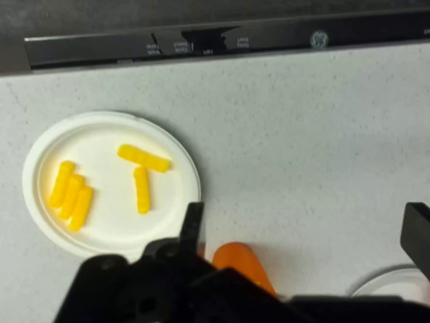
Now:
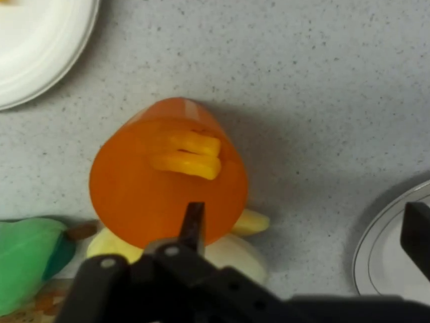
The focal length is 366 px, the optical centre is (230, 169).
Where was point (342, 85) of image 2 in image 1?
[324, 229]
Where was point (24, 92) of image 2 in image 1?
hidden
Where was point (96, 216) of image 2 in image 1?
hidden
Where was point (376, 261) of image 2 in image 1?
hidden
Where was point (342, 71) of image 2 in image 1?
[324, 223]
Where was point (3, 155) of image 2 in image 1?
hidden
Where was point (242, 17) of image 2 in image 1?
[268, 203]
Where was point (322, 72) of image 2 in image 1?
[313, 224]
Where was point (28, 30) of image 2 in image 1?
[159, 220]
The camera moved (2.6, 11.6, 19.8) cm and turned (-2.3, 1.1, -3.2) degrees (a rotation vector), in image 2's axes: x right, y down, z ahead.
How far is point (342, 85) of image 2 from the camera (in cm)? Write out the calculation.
Same point in image 1: (324, 229)
Lens distortion: small
Corrected for the turn = (324, 229) rotated by (2.3, -1.1, 3.2) degrees = (313, 219)
Parallax in y = 219 − 85 = 134 px
Pixels from centre = 219 − 169 = 50 px
Depth = (focal length × move down − pixels from centre × move ahead) / parallax = (366 × 11.6 − 50 × 19.8) / 134 = (4245.6 − 990) / 134 = 3255.6 / 134 = 24.3 cm
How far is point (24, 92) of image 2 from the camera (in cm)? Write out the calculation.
Same point in image 1: hidden, so can't triangulate
Estimated depth ≈ 21.1 cm
